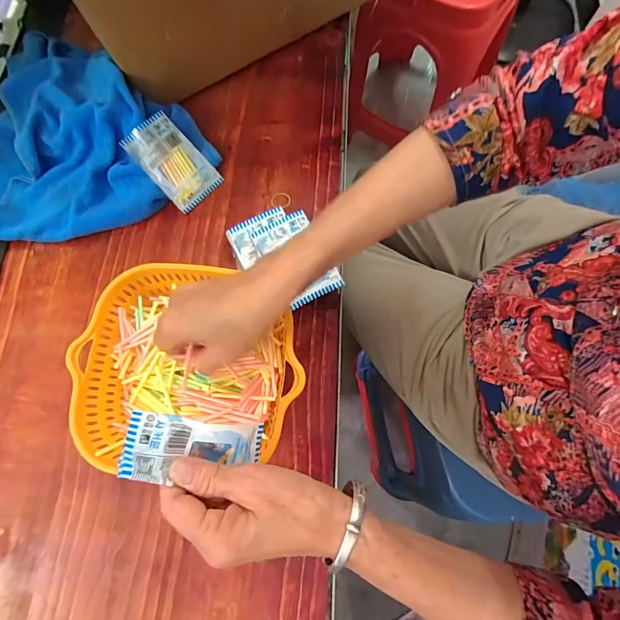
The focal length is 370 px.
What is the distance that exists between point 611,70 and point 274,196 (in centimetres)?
32.8

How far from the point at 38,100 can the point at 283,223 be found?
0.337 meters

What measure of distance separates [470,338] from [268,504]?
0.932ft

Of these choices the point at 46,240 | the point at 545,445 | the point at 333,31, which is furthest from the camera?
the point at 333,31

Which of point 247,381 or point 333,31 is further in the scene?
point 333,31

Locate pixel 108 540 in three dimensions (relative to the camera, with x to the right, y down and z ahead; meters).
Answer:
(-0.202, 0.232, 0.371)

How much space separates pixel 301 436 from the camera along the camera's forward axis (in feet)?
1.272

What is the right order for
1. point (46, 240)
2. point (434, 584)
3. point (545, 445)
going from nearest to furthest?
1. point (434, 584)
2. point (545, 445)
3. point (46, 240)

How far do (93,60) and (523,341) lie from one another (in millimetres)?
589

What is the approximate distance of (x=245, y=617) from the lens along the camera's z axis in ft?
1.140

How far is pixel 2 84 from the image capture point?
0.462 meters

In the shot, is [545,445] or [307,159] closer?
[545,445]

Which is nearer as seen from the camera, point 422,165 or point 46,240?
point 422,165

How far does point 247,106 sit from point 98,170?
0.673 feet

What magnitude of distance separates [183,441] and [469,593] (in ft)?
0.703

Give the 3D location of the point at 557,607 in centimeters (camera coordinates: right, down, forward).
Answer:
(16.5, 19.9, 24.7)

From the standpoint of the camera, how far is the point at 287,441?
0.385 meters

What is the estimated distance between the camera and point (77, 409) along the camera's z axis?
33.1 cm

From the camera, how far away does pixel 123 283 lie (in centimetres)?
36.4

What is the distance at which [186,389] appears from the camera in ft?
1.198

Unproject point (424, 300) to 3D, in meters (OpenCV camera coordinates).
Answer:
(0.143, -0.012, 0.463)

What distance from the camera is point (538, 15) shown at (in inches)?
46.48

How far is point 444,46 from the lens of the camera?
0.789 meters
